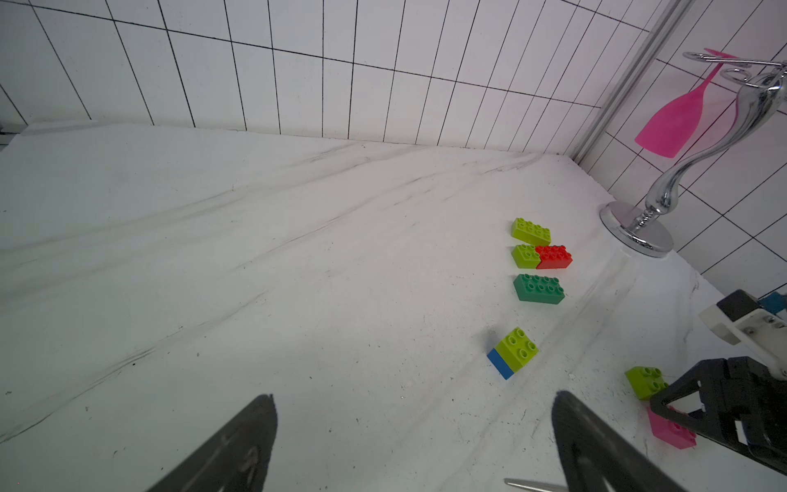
**If a push sent the lime-green square studded brick near x=526, y=231 sliding toward the small lime brick near x=646, y=380, which direction would it head from the camera's viewpoint, right or left?**
right

**With a dark bar growing down from the image's top, would the lime-green square studded brick near x=526, y=231 stay uncovered longer than the small lime brick near x=646, y=380?**
no

**If a level laser beam moves upward across the image from its bottom, which of the small lime brick near x=646, y=380 or the lime-green square studded brick near x=526, y=231 does it cross first?**
the small lime brick

**If x increases rightward in the image, is the image x of the small lime brick near x=646, y=380 minus the image x of the lime-green square studded brick near x=526, y=231 negative or positive?**
positive

